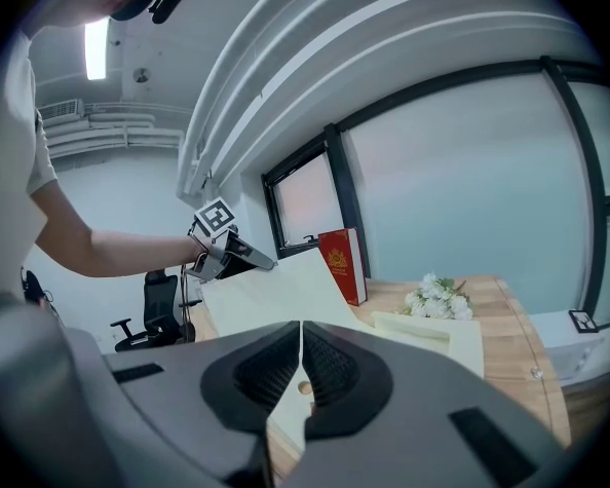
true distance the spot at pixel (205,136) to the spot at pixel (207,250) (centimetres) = 250
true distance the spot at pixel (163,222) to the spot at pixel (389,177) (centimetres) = 259
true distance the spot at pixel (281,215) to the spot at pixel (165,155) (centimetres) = 206
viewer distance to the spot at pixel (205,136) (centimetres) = 175
